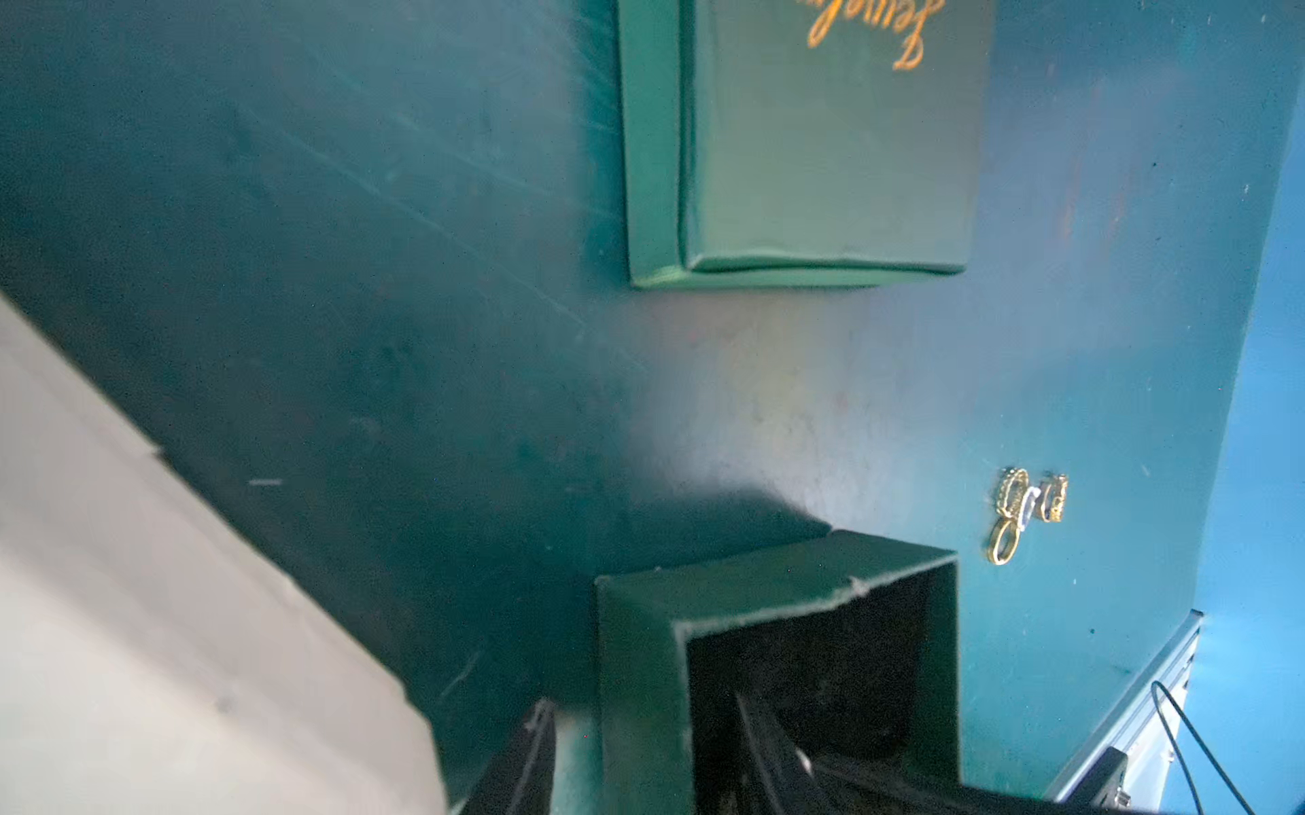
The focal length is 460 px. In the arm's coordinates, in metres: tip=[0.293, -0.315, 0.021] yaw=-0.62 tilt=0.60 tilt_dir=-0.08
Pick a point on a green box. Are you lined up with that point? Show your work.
Green box: pixel (690, 623)
Spot straight below the gripper: (646, 690)
Offset right in the picture ~ -0.002 m
Offset up in the picture ~ 0.023 m
Picture right, in the arm's axes = (cos(yaw), sin(yaw)) = (cos(-0.62), sin(-0.62)) = (0.814, -0.581)
Picture up, in the arm's axes = (-sin(yaw), cos(yaw)) = (0.581, 0.814)
Move = offset right * picture right + offset up * picture up = -0.002 * (0.814, -0.581) + 0.023 * (0.581, 0.814) = (0.012, 0.020) m
New position = tip + move = (0.293, -0.315) + (0.012, 0.020) = (0.305, -0.295) m
Length of the move = sqrt(0.012**2 + 0.020**2) = 0.023 m
Lined up (within 0.02 m)? 0.023 >= 0.02, so no
